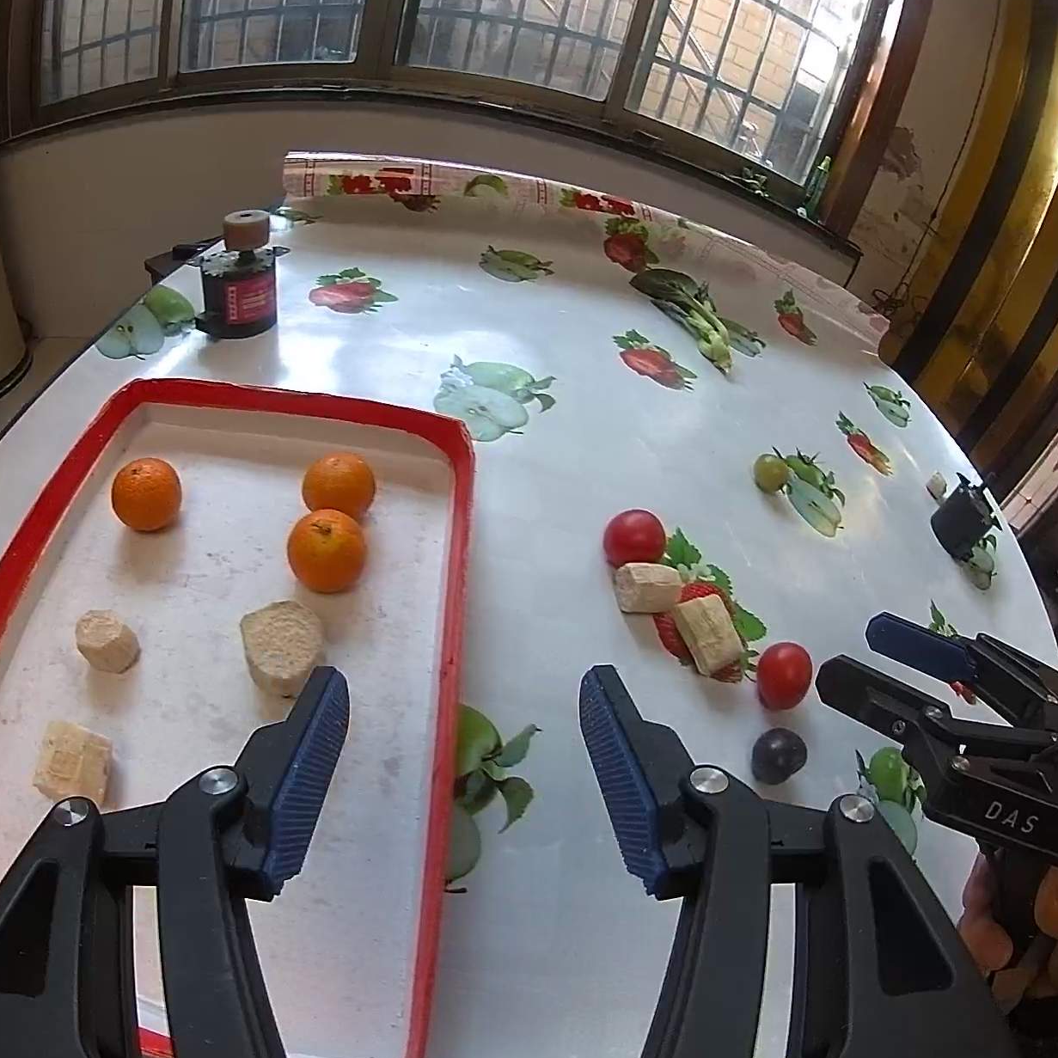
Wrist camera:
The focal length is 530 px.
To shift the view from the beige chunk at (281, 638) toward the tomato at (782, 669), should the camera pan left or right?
Right

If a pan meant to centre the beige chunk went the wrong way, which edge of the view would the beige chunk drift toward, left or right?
Left

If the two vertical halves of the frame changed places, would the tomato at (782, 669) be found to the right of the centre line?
No

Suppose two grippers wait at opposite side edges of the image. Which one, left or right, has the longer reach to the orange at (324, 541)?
Right

